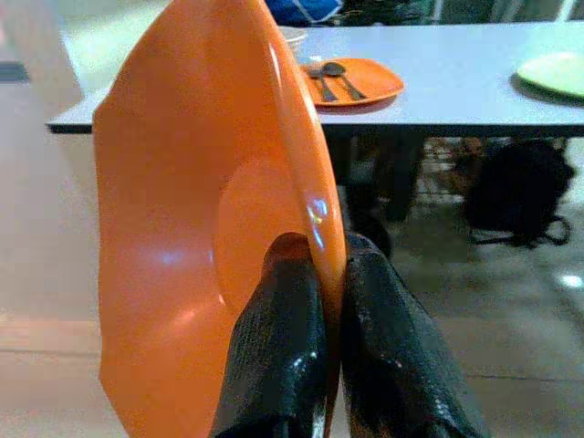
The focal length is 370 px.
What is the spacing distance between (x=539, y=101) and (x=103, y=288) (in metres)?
0.60

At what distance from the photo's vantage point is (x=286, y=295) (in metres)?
0.06

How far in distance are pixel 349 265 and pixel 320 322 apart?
0.049 feet

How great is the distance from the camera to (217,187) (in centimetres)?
17.8

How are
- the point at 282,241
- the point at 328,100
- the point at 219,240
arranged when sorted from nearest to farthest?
the point at 282,241, the point at 219,240, the point at 328,100

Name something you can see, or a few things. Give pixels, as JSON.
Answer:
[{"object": "dark bag", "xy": [516, 192]}]

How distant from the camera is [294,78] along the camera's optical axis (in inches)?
3.01

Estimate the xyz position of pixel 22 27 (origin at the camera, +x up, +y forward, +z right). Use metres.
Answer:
(0.306, 0.609, -0.446)

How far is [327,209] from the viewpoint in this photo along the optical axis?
71 millimetres

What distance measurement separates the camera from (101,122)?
0.606ft

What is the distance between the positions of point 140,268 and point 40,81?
0.66m

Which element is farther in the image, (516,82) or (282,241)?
(516,82)

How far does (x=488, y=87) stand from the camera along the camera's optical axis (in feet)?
1.91

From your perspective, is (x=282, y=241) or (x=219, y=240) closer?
(x=282, y=241)

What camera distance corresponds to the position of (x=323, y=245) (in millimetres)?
71

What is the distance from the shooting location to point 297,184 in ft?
0.24

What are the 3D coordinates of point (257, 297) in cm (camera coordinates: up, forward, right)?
(-1.5, 6.6, -0.6)

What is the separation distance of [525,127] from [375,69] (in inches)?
10.42
